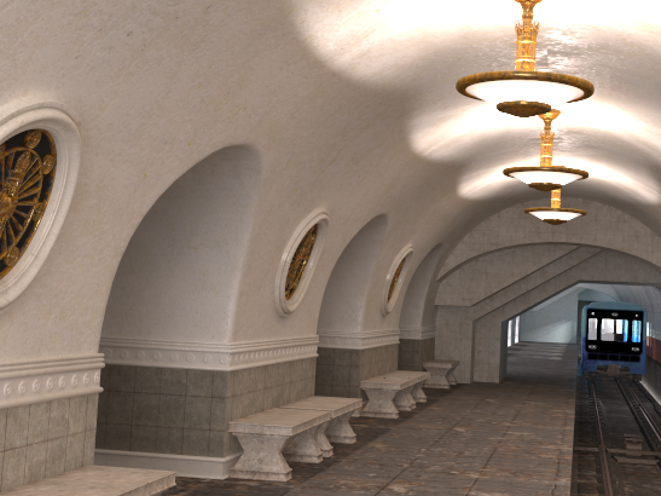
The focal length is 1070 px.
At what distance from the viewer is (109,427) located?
1022 centimetres

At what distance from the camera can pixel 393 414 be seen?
15.7 meters

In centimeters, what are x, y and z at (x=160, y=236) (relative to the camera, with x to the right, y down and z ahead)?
(-156, -11, 1004)

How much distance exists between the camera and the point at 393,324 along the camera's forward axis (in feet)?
60.5

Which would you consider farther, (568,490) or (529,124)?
(529,124)

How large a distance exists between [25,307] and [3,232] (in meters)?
0.62

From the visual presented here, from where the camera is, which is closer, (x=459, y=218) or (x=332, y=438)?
(x=332, y=438)

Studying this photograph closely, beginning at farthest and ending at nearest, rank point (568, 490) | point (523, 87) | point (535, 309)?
point (535, 309), point (568, 490), point (523, 87)

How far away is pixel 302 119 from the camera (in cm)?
909

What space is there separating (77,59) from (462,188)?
1169 cm

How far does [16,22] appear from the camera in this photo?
5081 mm

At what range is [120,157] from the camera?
681 centimetres

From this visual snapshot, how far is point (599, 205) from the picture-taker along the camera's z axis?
21524 millimetres

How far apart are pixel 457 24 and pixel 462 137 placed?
472cm

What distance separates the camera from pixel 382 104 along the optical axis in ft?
33.4

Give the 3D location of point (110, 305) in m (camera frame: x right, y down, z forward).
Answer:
(-2.05, 0.53, 10.29)

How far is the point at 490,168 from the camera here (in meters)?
16.3

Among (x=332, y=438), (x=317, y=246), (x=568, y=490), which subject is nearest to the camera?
(x=568, y=490)

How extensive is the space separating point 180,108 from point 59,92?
1.40m

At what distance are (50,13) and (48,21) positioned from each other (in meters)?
0.05

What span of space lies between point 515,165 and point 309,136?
768cm

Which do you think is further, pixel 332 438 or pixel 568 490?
pixel 332 438

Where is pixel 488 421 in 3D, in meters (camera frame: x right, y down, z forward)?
(2.34, 2.56, 15.80)
